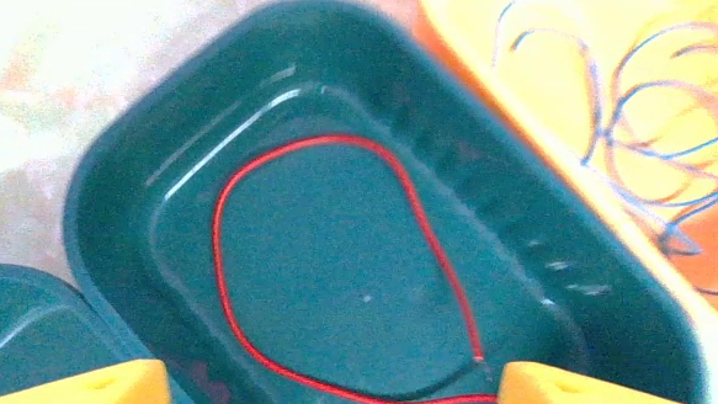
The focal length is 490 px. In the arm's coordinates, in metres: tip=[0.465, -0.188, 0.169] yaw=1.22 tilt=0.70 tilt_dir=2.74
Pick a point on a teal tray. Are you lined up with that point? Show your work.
Teal tray: at (118, 217)
Where the gripper would land if lowered straight down: (322, 320)
Gap right in the picture ~ -0.090 m
Gap up in the picture ~ 0.045 m
Picture right, in the arm's axes = (cos(yaw), sin(yaw)) = (cos(1.22), sin(1.22)) = (0.344, 0.939)
Picture up, in the arm's axes = (-sin(yaw), cos(yaw)) = (-0.939, 0.344)
Move = gap right * picture right + gap up * picture up = -0.090 * (0.344, 0.939) + 0.045 * (-0.939, 0.344) = (-0.073, -0.069) m
Target = tip + move = (0.465, -0.188) + (-0.073, -0.069) = (0.392, -0.257) m
Distance to move = sqrt((-0.073)**2 + (-0.069)**2) = 0.100 m
Lined up (within 0.02 m)? 0.100 >= 0.02, so no
